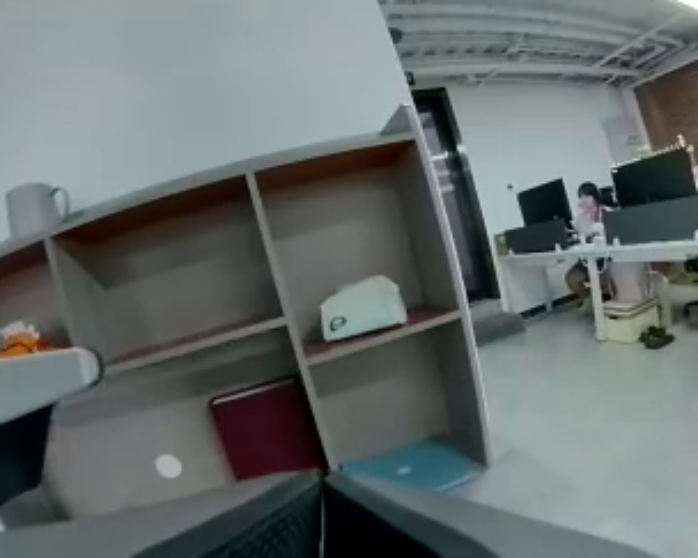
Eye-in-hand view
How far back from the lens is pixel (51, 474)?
Pixel (51, 474) sits about 49.1 cm away.
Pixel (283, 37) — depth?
Roughly 59.2 cm from the viewpoint.
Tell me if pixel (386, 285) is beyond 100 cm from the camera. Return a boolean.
False
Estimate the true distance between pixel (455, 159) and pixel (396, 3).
roughly 173.5 cm
